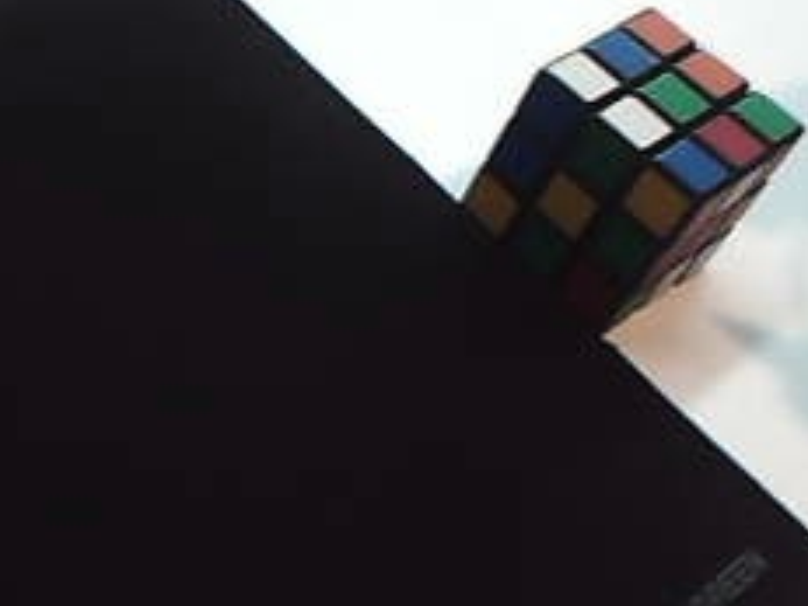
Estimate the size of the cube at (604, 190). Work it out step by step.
Real size: about 7.8 cm
Opposite edges: (538, 275), (710, 54)
Size in pixels = sqrt((710 - 538)^2 + (275 - 54)^2) = 280 px
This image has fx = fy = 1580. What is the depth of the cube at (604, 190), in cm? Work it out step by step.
Distance from the camera = focal length * real size / size in pixels = 1580 * 7.8 / 280 = 44.0 cm
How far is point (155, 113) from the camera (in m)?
0.459
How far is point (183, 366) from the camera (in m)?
0.401
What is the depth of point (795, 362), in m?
0.465
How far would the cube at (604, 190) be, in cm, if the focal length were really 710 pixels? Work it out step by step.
Distance from the camera = focal length * real size / size in pixels = 710 * 7.8 / 280 = 19.8 cm
